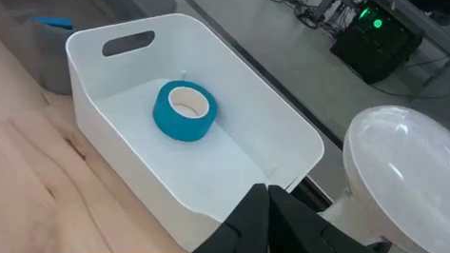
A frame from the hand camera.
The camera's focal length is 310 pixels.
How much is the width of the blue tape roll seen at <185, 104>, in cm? 5.9 centimeters, roughly.
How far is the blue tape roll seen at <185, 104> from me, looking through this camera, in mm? About 317 millimeters from the camera.
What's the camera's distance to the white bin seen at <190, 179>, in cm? It's 29.4 centimeters away.
